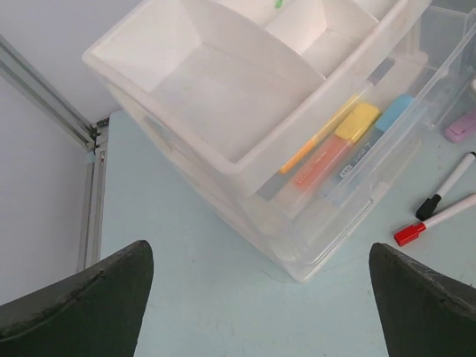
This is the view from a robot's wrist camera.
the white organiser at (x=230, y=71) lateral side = left
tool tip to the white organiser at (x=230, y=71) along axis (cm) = 21.6
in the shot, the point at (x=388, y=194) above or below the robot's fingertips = above
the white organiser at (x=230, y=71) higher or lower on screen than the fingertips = higher
